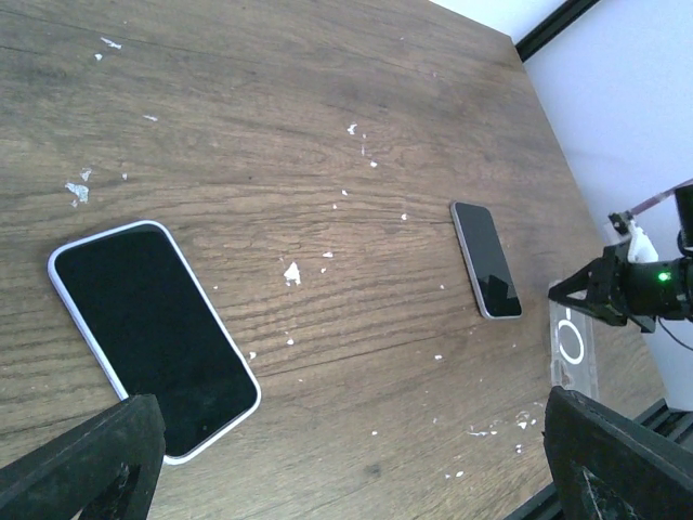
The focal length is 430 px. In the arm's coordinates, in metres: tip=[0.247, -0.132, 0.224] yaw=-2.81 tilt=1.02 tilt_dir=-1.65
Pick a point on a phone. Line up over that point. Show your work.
Phone: at (135, 300)
Spot straight below the gripper: (161, 454)
Gap right in the picture: about -0.034 m
Gap up in the picture: about 0.089 m
Picture right, in the arm's axes = (cos(yaw), sin(yaw)) = (cos(-2.81), sin(-2.81)) = (-0.946, -0.326)
Picture up, in the arm's axes = (-sin(yaw), cos(yaw)) = (0.326, -0.946)
Move = gap right * picture right + gap up * picture up = -0.034 * (-0.946, -0.326) + 0.089 * (0.326, -0.946) = (0.061, -0.073) m
Goal = tip + move = (0.247, -0.132) + (0.061, -0.073) = (0.308, -0.205) m
Length of the move = sqrt(0.061^2 + (-0.073)^2) = 0.095 m
Already lined up (within 0.02 m)? 0.095 >= 0.02, so no
